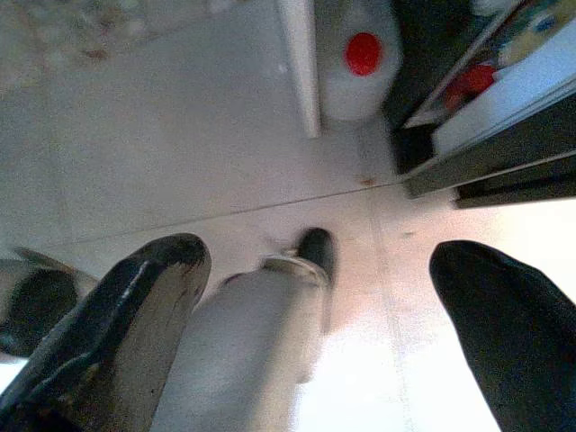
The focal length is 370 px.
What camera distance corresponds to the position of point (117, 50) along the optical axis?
0.67m

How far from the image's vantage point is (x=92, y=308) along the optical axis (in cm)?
6.4

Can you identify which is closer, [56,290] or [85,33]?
[56,290]

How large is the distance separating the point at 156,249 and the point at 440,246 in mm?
76

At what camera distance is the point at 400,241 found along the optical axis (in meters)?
0.61

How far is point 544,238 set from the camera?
57.7 cm

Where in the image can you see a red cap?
(360,54)

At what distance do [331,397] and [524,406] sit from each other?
62.6 centimetres

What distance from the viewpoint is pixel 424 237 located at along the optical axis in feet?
1.97

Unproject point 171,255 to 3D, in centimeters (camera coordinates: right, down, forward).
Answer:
(-2.6, 1.0, 8.1)

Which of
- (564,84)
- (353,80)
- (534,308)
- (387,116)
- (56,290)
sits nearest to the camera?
(534,308)

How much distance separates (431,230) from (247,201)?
0.32 m

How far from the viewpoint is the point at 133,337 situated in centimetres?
6.2

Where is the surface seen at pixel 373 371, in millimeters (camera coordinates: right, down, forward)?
(147, 269, 612)

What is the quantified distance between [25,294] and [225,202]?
0.37 metres

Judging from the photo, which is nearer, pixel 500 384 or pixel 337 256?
pixel 500 384

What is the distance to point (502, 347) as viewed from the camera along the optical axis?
0.241 ft

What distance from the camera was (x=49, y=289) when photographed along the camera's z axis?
12.88 inches
